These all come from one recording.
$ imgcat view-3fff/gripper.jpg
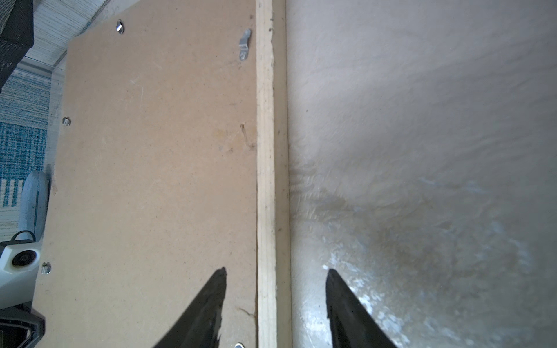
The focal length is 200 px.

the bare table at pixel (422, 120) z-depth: 105 mm
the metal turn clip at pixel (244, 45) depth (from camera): 161 mm
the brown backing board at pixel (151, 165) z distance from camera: 203 mm
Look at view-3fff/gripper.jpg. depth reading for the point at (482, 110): 93 mm
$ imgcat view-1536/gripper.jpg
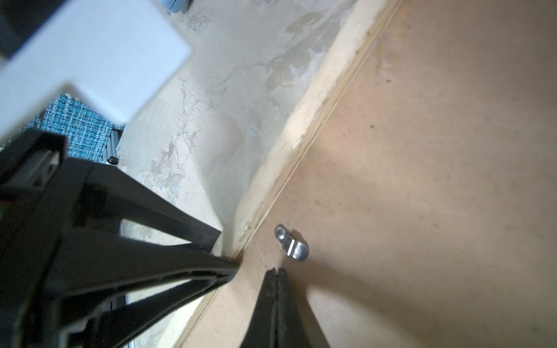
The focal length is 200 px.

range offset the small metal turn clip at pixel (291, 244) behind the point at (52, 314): 43 mm
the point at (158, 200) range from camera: 104 mm
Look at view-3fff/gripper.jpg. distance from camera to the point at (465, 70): 97 mm
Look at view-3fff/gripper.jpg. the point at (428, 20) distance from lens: 106 mm
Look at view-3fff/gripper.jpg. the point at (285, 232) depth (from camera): 136 mm
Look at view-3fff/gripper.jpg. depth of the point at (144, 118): 215 mm
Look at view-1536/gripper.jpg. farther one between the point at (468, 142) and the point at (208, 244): The point at (208, 244)
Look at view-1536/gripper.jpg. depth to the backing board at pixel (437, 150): 69 mm
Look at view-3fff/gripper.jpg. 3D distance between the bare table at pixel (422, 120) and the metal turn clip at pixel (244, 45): 138 mm
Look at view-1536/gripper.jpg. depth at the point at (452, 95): 71 mm
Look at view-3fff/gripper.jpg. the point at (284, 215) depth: 136 mm
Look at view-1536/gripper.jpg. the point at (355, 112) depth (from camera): 89 mm
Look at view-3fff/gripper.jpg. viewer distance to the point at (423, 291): 100 mm
